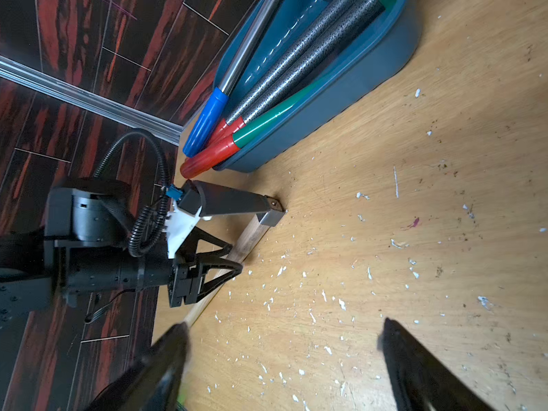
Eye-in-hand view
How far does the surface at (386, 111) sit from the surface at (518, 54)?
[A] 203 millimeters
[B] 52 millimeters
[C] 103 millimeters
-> [C]
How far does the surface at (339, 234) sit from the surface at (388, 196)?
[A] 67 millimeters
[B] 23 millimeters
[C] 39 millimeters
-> [A]
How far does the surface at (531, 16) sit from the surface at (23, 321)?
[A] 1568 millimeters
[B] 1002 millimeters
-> [B]
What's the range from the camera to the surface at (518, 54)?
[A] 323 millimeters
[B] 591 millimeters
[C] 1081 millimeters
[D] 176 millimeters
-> [D]
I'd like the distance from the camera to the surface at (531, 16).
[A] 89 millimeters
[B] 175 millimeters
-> [B]
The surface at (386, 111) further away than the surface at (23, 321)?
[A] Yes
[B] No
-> [B]
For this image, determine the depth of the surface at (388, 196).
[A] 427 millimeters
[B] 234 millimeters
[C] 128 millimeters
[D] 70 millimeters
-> [B]
